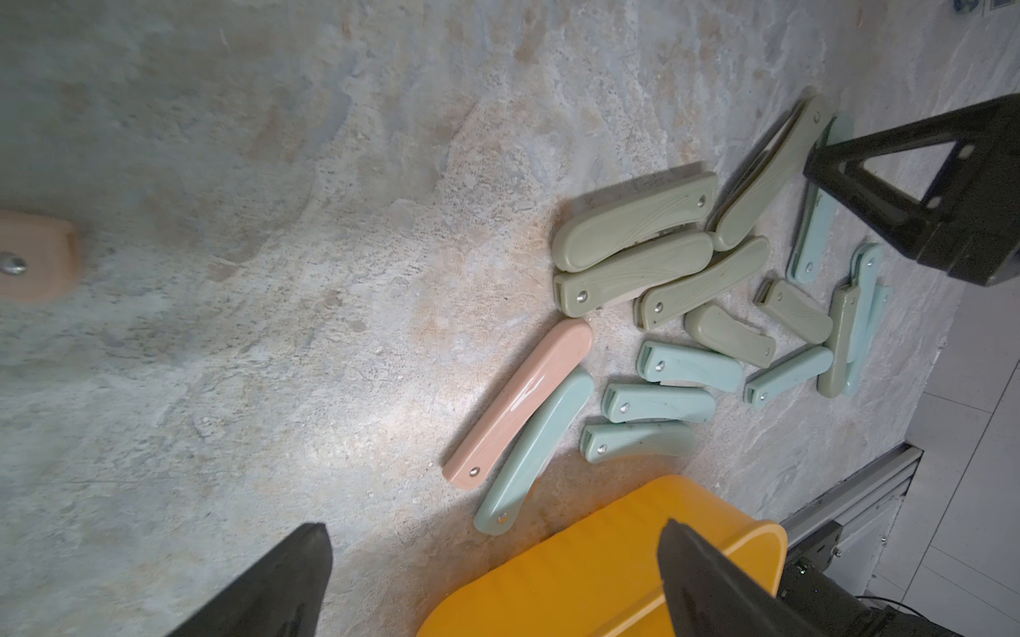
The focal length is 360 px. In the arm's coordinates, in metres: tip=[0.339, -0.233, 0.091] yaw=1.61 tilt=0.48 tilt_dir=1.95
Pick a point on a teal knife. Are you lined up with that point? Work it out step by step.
Teal knife: pixel (547, 425)
Going straight down, the gripper lands at: (423, 403)
Gap right in the image: about 0.060 m
Gap up in the image: about -0.021 m
Image right, in the arm's axes = (cos(yaw), sin(yaw)) = (cos(1.61), sin(1.61)) = (-0.039, 0.999)
Image up, in the arm's axes = (-sin(yaw), cos(yaw)) = (-0.999, -0.039)
Move = gap right * image right + gap up * image up = 0.060 * (-0.039, 0.999) + (-0.021) * (-0.999, -0.039) = (0.019, 0.061) m
Target = tip + move = (0.339, -0.233) + (0.019, 0.061) = (0.358, -0.172) m
Length of the move = sqrt(0.019^2 + 0.061^2) = 0.064 m
Lined up (within 0.02 m)? 0.064 >= 0.02, so no
